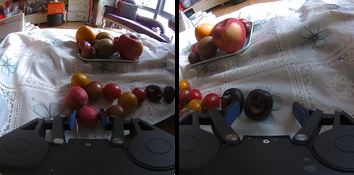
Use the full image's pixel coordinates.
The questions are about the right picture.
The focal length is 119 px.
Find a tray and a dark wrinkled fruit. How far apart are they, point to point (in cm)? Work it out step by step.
Tray: at (246, 45), depth ≈ 25.6 cm
Dark wrinkled fruit: at (258, 104), depth ≈ 15.7 cm
Offset in the image plane ≈ 11.1 cm
Depth offset = 25.6 - 15.7 = 9.9 cm
Distance = sqrt(offset in the image plane^2 + depth offset^2) = sqrt(11.1^2 + 9.9^2) = 14.9 cm
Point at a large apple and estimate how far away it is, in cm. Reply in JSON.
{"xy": [229, 35], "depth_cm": 21.4}
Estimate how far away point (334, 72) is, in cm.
17.4
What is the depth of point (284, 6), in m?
0.468
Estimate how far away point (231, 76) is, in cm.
23.1
